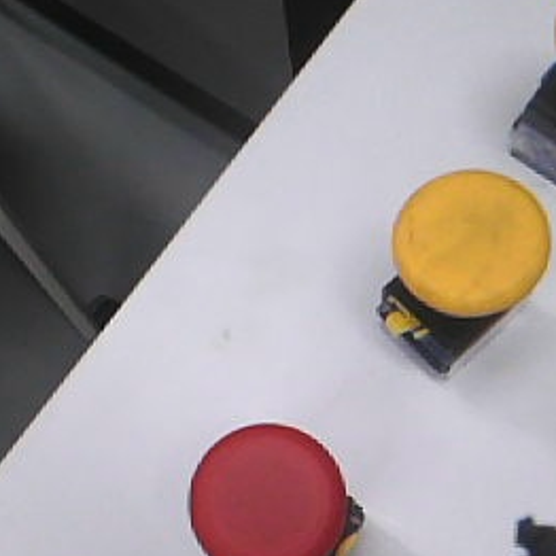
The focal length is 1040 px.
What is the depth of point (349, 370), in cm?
33.1
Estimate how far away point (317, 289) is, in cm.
33.8
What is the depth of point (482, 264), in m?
0.255
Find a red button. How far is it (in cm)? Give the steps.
Pixel: (270, 497)
Endpoints: (189, 504), (346, 504)
Size in pixels = 346 - 189 = 157 px
Actual size ≈ 3.8 cm
Depth = focal length · actual size / size in pixels = 1040 · 3.8 / 157 = 25.2 cm
